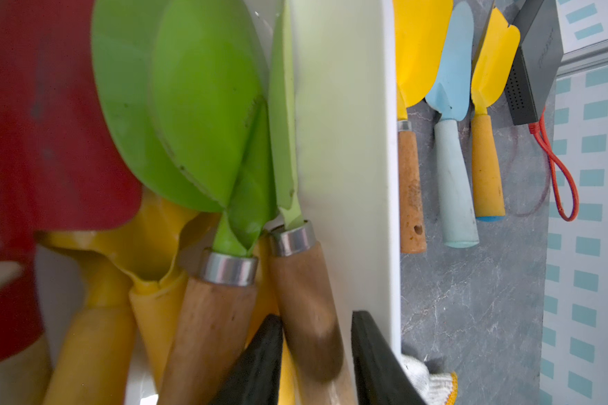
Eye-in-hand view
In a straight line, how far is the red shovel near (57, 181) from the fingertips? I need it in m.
0.093 meters
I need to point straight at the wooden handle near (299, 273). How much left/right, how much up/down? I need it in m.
left by 0.005 meters, up by 0.026 meters
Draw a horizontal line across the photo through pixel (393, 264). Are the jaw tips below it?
yes
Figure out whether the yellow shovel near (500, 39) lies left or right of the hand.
right
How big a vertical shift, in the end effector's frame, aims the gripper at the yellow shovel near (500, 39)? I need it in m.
up by 0.115 meters
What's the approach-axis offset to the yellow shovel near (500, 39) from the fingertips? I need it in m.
0.223 meters
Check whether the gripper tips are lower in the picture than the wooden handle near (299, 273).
yes
